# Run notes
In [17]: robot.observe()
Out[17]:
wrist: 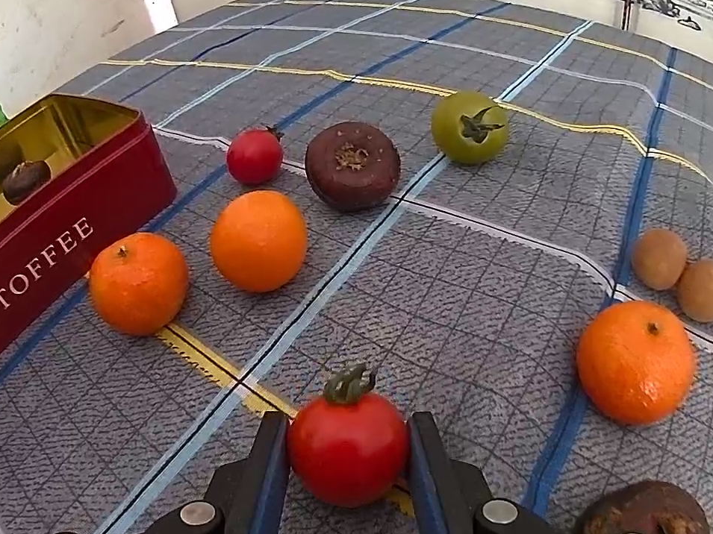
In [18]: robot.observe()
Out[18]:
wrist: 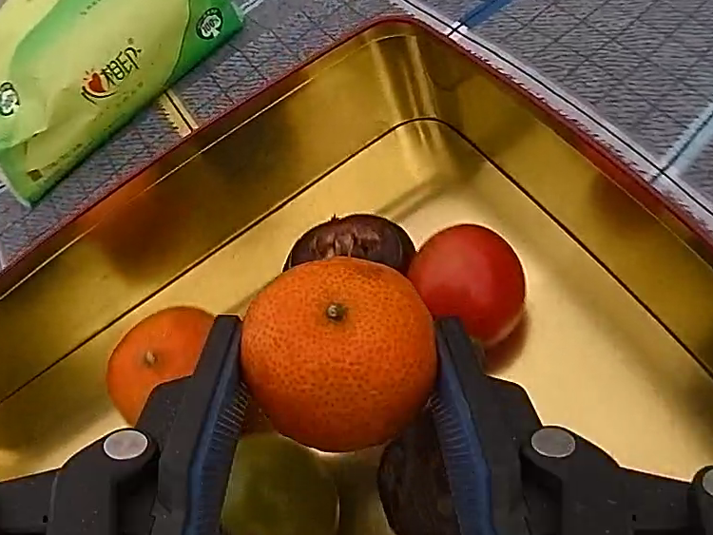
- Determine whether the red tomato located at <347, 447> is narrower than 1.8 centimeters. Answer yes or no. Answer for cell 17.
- No.
